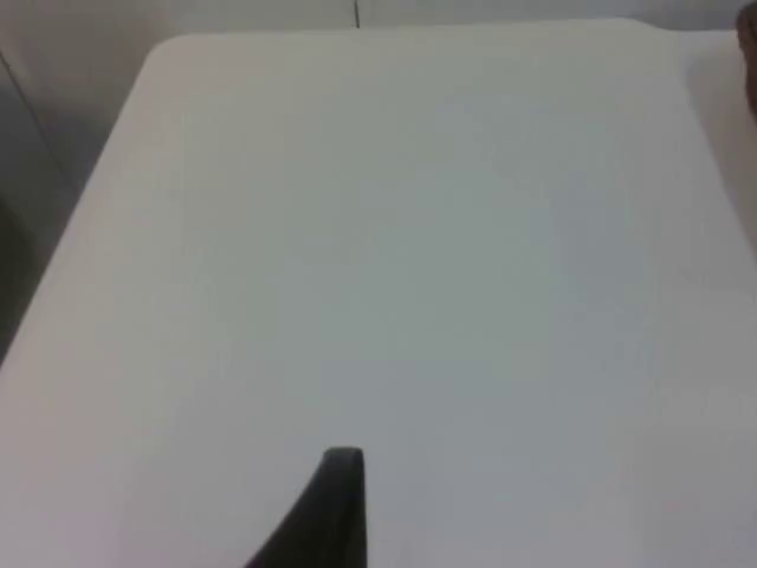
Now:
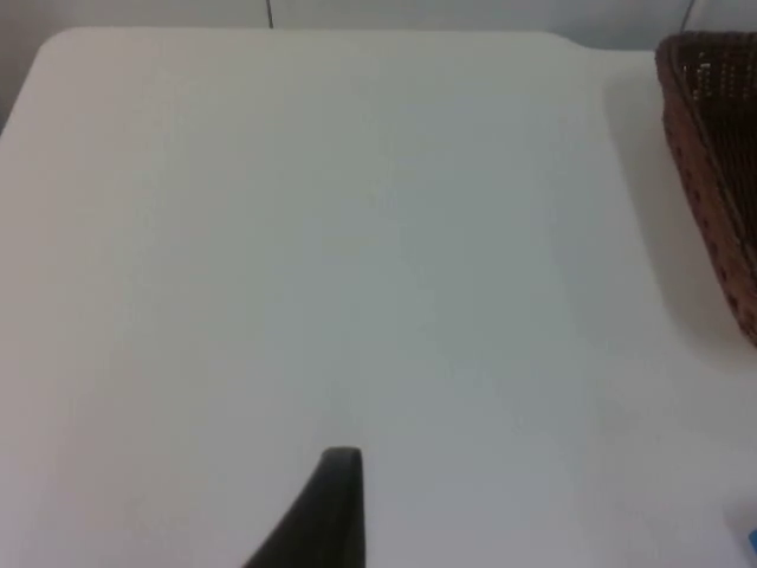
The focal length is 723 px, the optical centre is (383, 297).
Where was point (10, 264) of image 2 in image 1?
[120, 229]
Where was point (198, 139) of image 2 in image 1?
[290, 122]
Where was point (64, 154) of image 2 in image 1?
[169, 138]
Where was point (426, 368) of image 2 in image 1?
[511, 315]
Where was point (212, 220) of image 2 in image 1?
[303, 190]
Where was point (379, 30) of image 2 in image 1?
[459, 24]
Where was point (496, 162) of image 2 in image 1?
[577, 133]
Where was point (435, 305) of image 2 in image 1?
[520, 259]
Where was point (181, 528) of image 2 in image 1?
[277, 452]
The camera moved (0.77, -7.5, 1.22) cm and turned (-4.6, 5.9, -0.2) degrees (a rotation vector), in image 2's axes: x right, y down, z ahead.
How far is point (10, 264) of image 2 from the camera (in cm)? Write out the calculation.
Match in image 1: (120, 229)
Lens distortion: small
With the camera's turn undone = (120, 229) rotated by (4.6, -5.9, 0.2) degrees = (29, 164)
Shift in y = 164 - 264 = -100 px
Pixels from centre = 164 - 297 = -133 px
Depth = (focal length · move down - pixels from centre · move ahead) / shift = (723 · (-7.5) - (-133) · 1.22) / (-100) = (-5422.5 - (-162.26)) / (-100) = -5260.24 / (-100) = 52.6 cm
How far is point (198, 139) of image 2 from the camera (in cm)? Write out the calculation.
Match in image 1: (290, 122)
Lens distortion: small
With the camera's turn undone = (290, 122) rotated by (4.6, -5.9, 0.2) degrees = (211, 55)
Shift in y = 55 - 139 = -84 px
Pixels from centre = 55 - 297 = -242 px
Depth = (focal length · move down - pixels from centre · move ahead) / shift = (723 · (-7.5) - (-242) · 1.22) / (-84) = (-5422.5 - (-295.24)) / (-84) = -5127.26 / (-84) = 61.0 cm
